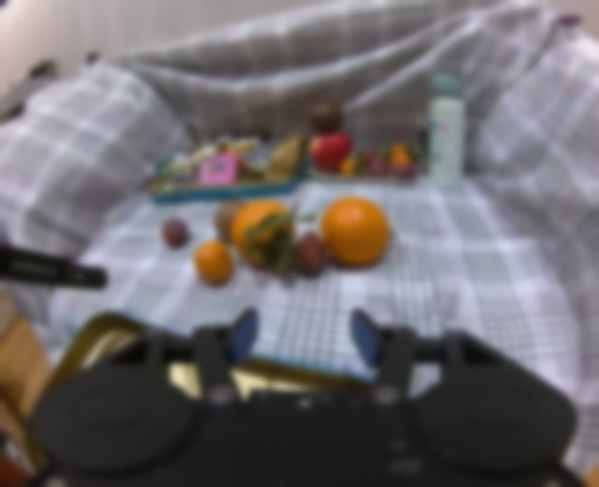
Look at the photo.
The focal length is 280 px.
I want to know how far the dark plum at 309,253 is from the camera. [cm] 27.8
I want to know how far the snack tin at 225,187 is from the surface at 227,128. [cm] 24.1
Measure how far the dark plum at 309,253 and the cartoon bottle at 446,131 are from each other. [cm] 31.4
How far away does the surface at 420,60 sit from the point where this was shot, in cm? 38.5
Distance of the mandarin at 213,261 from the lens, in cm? 28.0
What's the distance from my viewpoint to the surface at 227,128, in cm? 59.5
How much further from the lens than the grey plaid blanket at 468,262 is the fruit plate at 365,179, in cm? 16.3
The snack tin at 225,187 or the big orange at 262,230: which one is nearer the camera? big orange
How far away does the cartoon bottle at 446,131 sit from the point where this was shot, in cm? 38.6
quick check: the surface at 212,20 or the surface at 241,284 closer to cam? surface at 241,284
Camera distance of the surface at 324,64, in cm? 46.7
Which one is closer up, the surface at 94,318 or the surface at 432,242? surface at 94,318
